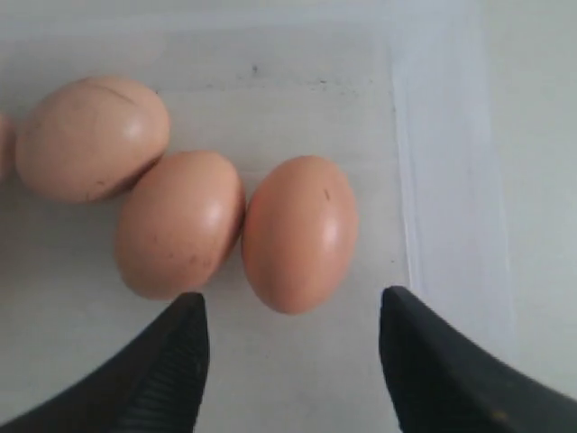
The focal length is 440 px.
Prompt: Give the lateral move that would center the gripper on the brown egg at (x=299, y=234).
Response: 0.3 centimeters to the right

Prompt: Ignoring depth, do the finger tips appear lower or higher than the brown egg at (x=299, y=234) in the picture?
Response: Lower

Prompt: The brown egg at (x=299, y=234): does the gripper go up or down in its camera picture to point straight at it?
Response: Up

